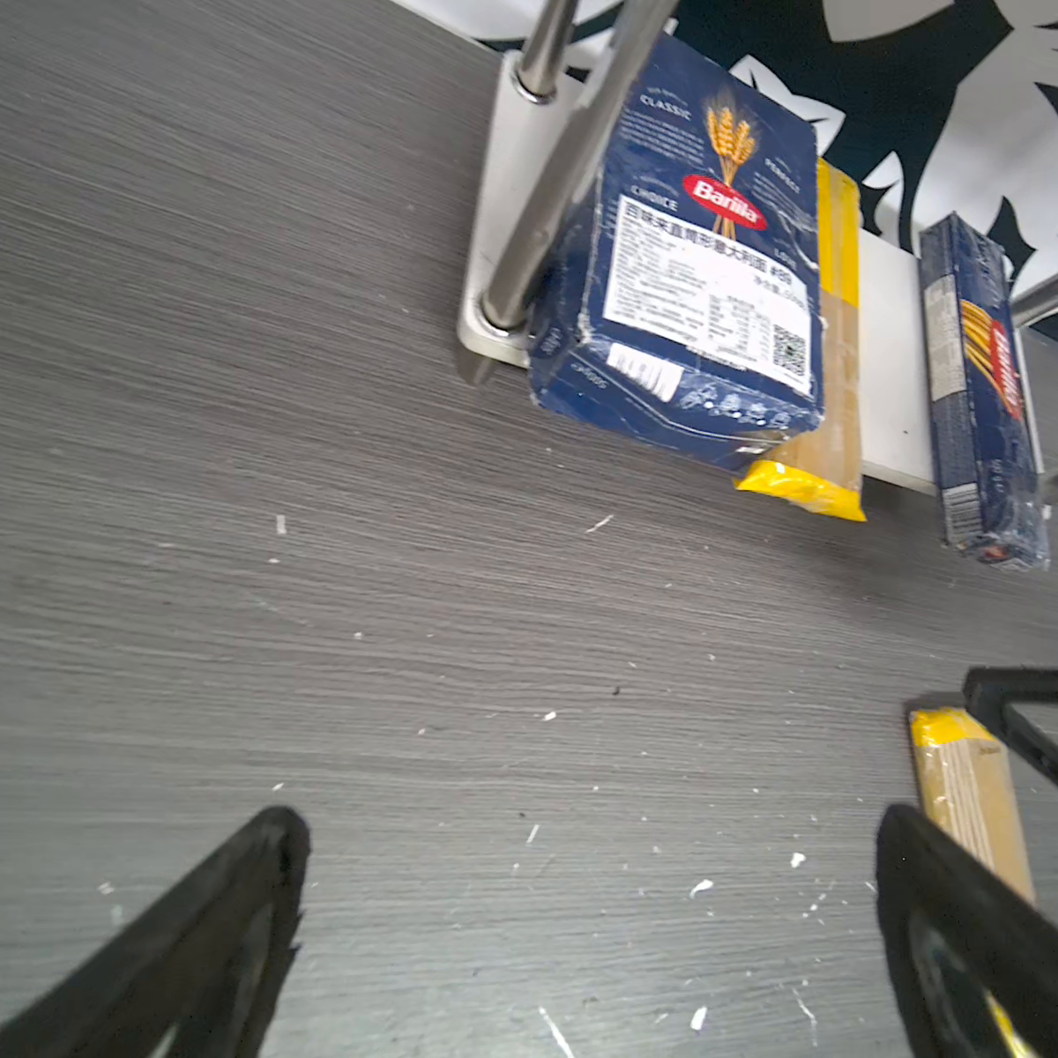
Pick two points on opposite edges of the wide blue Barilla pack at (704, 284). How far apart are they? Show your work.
Real size ≈ 21.1 cm
Endpoints: (649, 442), (769, 100)
Size in the image = sqrt((769 - 649)^2 + (442 - 100)^2) = 362 px
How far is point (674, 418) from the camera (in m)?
0.296
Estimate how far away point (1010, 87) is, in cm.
50.2
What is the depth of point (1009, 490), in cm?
40.9
